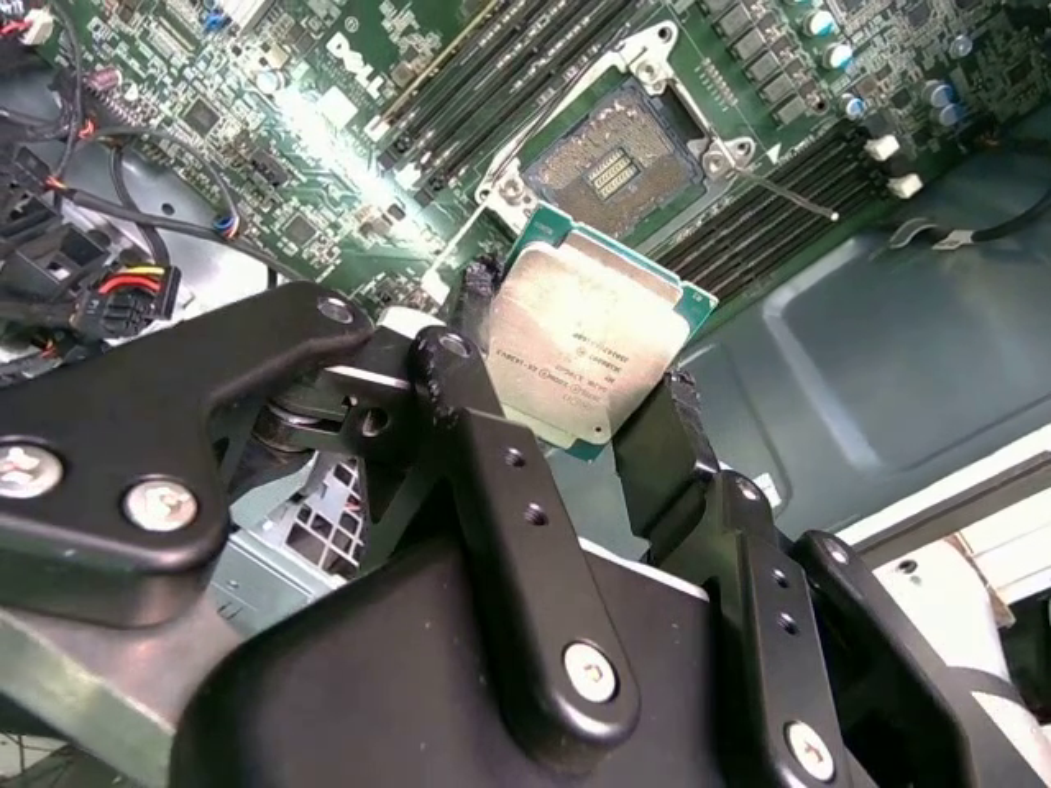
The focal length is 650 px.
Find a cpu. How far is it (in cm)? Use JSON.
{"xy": [592, 345], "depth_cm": 14.5}
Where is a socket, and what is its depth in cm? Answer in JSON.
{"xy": [611, 163], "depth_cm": 27.1}
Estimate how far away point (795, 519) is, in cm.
20.7
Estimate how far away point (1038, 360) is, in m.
0.19
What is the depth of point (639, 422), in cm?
15.1
